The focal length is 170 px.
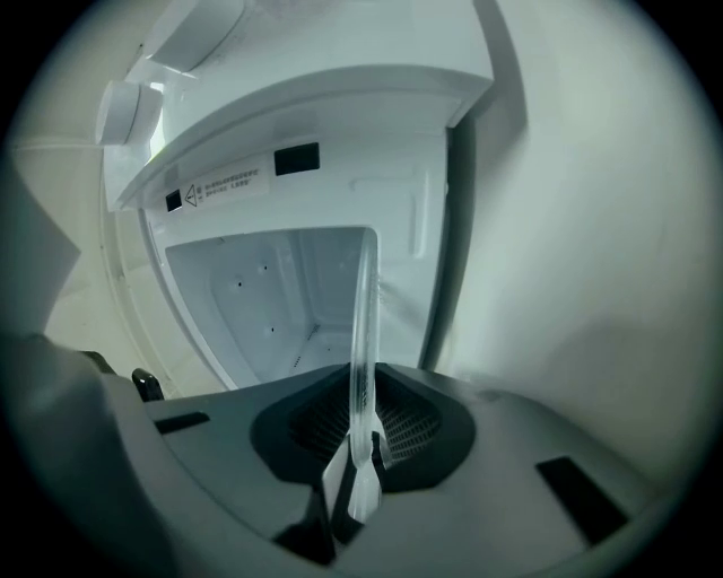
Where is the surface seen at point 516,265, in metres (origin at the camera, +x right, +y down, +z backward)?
(0.057, -0.007, -0.052)

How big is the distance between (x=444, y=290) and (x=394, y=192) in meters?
0.075

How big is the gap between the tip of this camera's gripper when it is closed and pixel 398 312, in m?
0.048

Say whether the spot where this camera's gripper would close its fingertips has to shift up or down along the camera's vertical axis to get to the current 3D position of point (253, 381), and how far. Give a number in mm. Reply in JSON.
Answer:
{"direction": "down", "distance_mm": 85}

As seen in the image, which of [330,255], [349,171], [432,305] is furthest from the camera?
[330,255]

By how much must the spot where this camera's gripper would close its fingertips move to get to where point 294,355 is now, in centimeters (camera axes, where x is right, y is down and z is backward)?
(-13.8, 9.4, -21.7)

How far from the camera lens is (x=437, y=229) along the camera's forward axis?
73 mm

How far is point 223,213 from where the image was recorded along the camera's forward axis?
0.247ft

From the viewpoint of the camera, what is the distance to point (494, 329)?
0.216ft

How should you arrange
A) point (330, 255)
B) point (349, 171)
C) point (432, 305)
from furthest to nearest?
point (330, 255)
point (432, 305)
point (349, 171)

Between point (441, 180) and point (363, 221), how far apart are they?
39mm

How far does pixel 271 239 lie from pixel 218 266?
12.5 cm

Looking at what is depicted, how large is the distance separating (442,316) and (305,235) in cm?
30.2

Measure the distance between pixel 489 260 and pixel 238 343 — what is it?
0.261 m

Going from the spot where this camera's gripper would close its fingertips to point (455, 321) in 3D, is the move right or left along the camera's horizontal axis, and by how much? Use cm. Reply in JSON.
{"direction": "right", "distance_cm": 6.6}

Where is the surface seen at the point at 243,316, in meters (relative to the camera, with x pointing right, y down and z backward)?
(-0.166, 0.044, -0.204)

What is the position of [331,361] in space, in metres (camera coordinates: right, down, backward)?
(-0.071, 0.170, -0.350)

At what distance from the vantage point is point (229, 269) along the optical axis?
0.577ft

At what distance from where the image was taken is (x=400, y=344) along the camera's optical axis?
10.4 centimetres

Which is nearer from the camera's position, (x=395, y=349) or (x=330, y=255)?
(x=395, y=349)

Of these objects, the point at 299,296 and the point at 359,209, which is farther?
the point at 299,296

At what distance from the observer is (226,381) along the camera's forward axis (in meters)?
0.162

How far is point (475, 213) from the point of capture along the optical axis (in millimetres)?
75

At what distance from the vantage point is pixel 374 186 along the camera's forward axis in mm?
66

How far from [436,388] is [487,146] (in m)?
0.116

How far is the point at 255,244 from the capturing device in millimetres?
228

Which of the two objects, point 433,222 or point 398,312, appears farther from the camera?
point 398,312
